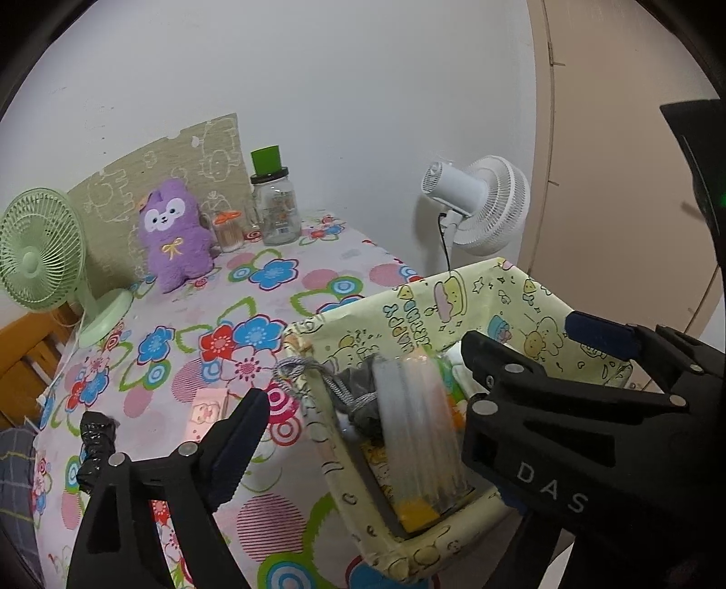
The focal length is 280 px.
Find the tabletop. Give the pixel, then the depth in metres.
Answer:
(281,290), 0.384 metres

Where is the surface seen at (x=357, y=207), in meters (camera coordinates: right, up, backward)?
(-0.021, 0.284, -0.689)

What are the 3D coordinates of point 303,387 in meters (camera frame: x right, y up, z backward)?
(-0.032, -0.036, -0.138)

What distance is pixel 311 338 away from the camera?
18.0cm

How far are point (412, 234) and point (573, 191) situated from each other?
66.1cm

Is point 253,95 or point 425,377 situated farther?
point 253,95

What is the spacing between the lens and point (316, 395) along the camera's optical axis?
147mm

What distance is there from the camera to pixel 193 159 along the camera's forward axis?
1.400 feet

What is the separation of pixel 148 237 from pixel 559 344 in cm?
61.3

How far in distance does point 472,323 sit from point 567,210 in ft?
3.156

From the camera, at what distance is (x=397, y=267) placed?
0.402m

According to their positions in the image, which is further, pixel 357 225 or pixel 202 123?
pixel 357 225

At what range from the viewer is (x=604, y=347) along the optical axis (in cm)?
11.4

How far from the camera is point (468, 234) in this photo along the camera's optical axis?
66.1cm

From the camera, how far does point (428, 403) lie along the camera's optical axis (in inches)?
6.43

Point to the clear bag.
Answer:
(419, 435)

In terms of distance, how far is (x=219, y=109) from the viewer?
1.285 feet

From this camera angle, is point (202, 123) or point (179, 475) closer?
point (179, 475)

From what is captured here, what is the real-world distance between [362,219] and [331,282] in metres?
0.392
